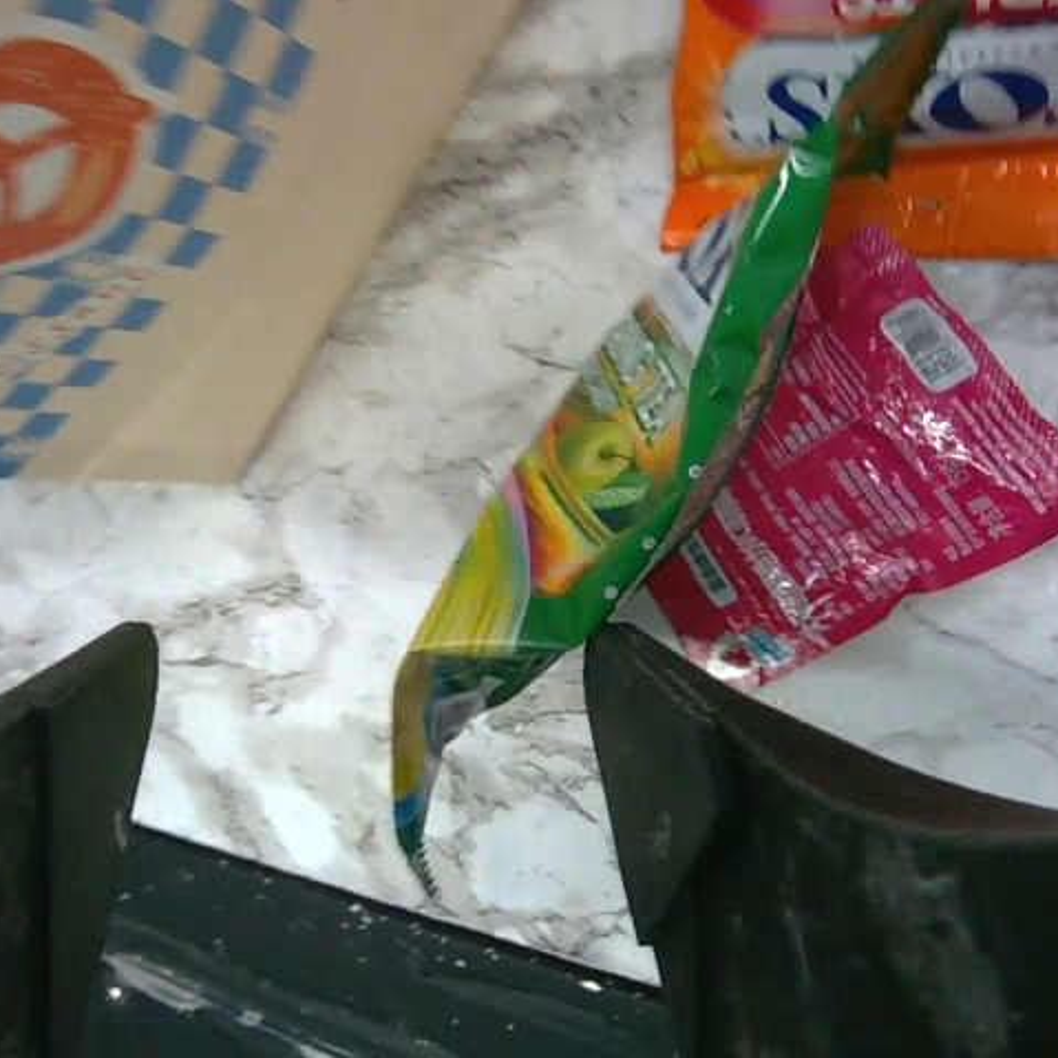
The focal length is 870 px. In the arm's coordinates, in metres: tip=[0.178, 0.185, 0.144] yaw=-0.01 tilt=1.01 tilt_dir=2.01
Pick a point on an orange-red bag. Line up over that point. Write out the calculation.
Orange-red bag: pixel (1008, 215)
Where the gripper would land: (414, 630)
Error right in the picture: about 0.093 m
Error up in the picture: about 0.091 m
Picture right, in the arm's axes = (cos(yaw), sin(yaw)) = (cos(-0.01), sin(-0.01)) = (1.000, -0.010)
Picture up, in the arm's axes = (-sin(yaw), cos(yaw)) = (0.010, 1.000)
Move = error right * picture right + error up * picture up = 0.093 * (1.000, -0.010) + 0.091 * (0.010, 1.000) = (0.094, 0.090) m
New position = tip + move = (0.178, 0.185) + (0.094, 0.090) = (0.272, 0.275) m
Length of the move = sqrt(0.094^2 + 0.090^2) = 0.130 m
Lined up to begin with (within 0.02 m)? 0.130 >= 0.02, so no
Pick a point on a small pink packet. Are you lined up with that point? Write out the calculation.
Small pink packet: pixel (893, 440)
Where the gripper would land: (414, 630)
Error right in the picture: about 0.070 m
Error up in the picture: about 0.039 m
Picture right, in the arm's axes = (cos(yaw), sin(yaw)) = (cos(-0.01), sin(-0.01)) = (1.000, -0.010)
Picture up, in the arm's axes = (-sin(yaw), cos(yaw)) = (0.010, 1.000)
Move = error right * picture right + error up * picture up = 0.070 * (1.000, -0.010) + 0.039 * (0.010, 1.000) = (0.070, 0.038) m
New position = tip + move = (0.178, 0.185) + (0.070, 0.038) = (0.248, 0.223) m
Length of the move = sqrt(0.070^2 + 0.038^2) = 0.080 m
Lined up (within 0.02 m)? 0.080 >= 0.02, so no
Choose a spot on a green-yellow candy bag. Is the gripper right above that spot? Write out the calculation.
Green-yellow candy bag: pixel (639, 473)
Where the gripper would land: (414, 630)
Error right in the picture: about 0.039 m
Error up in the picture: about 0.028 m
Picture right, in the arm's axes = (cos(yaw), sin(yaw)) = (cos(-0.01), sin(-0.01)) = (1.000, -0.010)
Picture up, in the arm's axes = (-sin(yaw), cos(yaw)) = (0.010, 1.000)
Move = error right * picture right + error up * picture up = 0.039 * (1.000, -0.010) + 0.028 * (0.010, 1.000) = (0.039, 0.028) m
New position = tip + move = (0.178, 0.185) + (0.039, 0.028) = (0.217, 0.213) m
Length of the move = sqrt(0.039^2 + 0.028^2) = 0.048 m
Lined up (within 0.02 m)? 0.048 >= 0.02, so no
